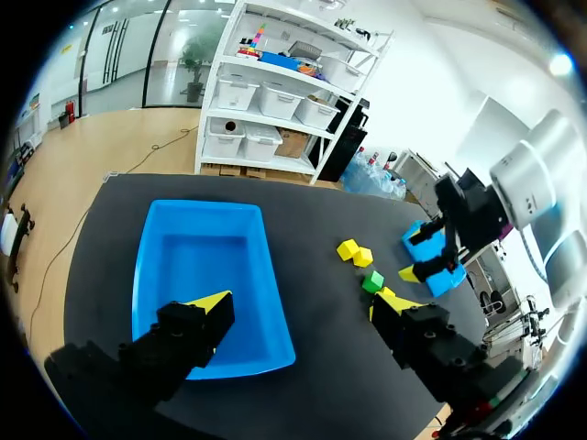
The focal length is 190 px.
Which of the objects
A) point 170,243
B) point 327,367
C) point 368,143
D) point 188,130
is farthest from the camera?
point 368,143

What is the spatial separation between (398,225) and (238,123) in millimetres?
1328

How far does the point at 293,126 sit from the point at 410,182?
236.3 cm

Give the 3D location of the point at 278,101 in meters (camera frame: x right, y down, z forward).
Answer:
(-0.174, -0.886, 1.184)

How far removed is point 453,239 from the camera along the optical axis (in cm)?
19.6

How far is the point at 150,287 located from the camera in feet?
0.60

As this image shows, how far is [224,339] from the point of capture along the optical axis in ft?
0.68

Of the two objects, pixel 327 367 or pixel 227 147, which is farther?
pixel 227 147

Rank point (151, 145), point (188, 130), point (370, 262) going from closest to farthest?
point (370, 262), point (151, 145), point (188, 130)

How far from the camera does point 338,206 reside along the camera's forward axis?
1.682ft

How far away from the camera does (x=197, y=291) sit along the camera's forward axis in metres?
0.23

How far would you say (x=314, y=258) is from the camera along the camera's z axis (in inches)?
14.23

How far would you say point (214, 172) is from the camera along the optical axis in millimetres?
1406

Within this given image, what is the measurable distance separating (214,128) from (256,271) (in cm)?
134.6

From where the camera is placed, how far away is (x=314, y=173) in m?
1.81

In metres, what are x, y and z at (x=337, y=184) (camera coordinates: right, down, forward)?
(0.389, -0.433, 2.069)

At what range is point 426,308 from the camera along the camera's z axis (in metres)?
0.07

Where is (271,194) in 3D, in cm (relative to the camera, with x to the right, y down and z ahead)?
(-7.2, -6.7, 43.5)

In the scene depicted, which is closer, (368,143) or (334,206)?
(334,206)

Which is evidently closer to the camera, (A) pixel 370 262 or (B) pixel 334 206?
(A) pixel 370 262

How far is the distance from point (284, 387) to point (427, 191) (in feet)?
10.50

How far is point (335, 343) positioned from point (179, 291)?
0.25 metres

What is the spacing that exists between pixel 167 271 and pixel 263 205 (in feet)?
0.77
